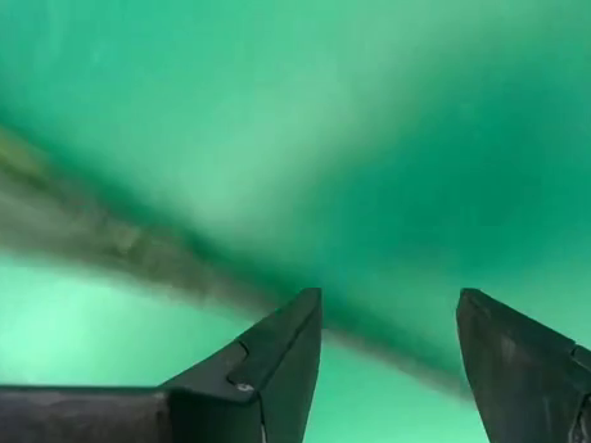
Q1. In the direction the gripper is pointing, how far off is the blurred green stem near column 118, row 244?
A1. About 1.1 in

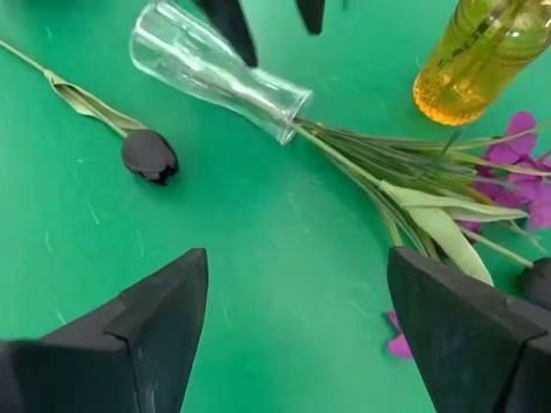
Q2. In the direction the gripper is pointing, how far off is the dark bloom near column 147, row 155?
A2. About 6.6 in

